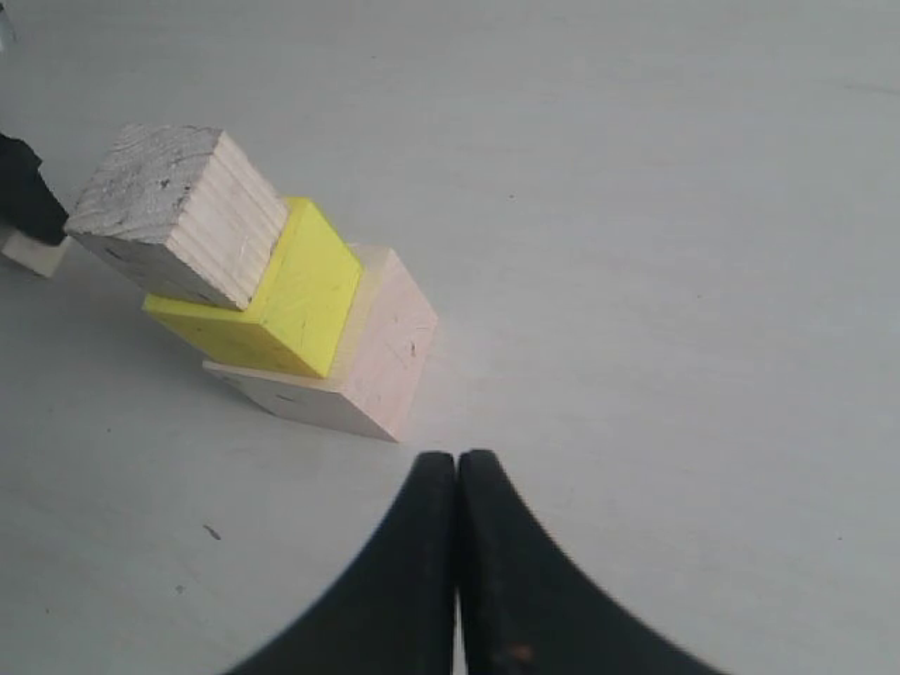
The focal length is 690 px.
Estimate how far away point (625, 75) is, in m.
0.462
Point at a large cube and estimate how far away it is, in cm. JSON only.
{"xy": [288, 329], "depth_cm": 29.1}
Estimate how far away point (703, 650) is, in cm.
30.3
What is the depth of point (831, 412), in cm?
33.1
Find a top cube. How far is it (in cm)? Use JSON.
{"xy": [176, 210], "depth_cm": 23.7}
